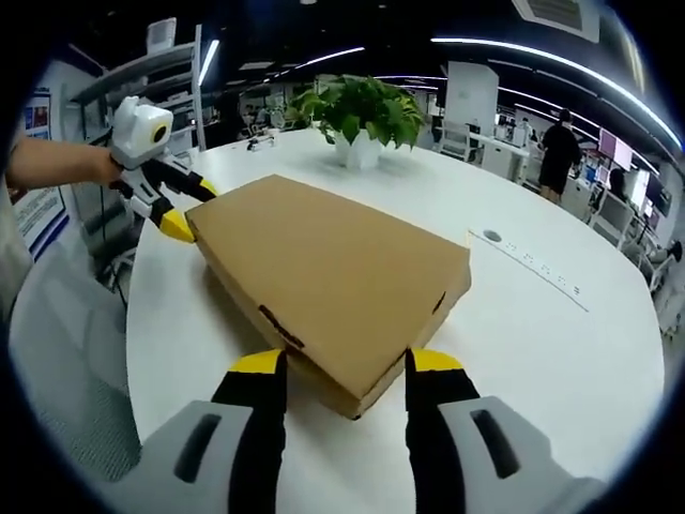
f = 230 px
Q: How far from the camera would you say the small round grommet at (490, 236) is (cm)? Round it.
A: 37 cm
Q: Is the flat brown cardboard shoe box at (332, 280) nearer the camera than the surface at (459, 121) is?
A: yes
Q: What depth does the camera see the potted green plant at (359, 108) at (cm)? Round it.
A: 51 cm
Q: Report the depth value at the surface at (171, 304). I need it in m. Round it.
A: 0.23 m
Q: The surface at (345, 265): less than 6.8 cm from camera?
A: no
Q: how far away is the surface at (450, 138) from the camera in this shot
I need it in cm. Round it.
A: 271 cm
